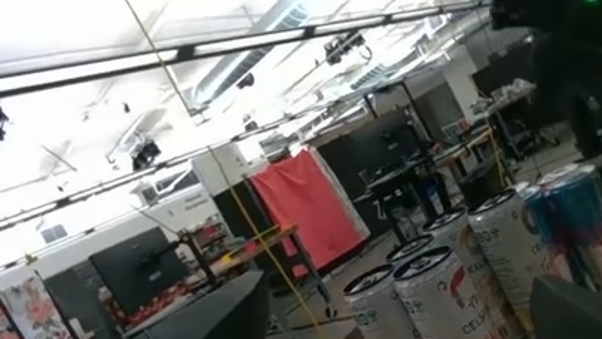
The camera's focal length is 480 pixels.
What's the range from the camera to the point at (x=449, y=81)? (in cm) About 472.2 cm from the camera.
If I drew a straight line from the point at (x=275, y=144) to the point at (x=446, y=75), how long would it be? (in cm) Around 184.6 cm, point to point.
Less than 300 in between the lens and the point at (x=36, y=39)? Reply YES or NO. YES
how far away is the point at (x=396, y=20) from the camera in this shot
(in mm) The camera is 4684 mm from the point at (x=396, y=20).
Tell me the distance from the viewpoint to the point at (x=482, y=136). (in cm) The camera is 457.3 cm from the point at (x=482, y=136).
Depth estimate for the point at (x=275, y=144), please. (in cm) That's 498.4 cm.
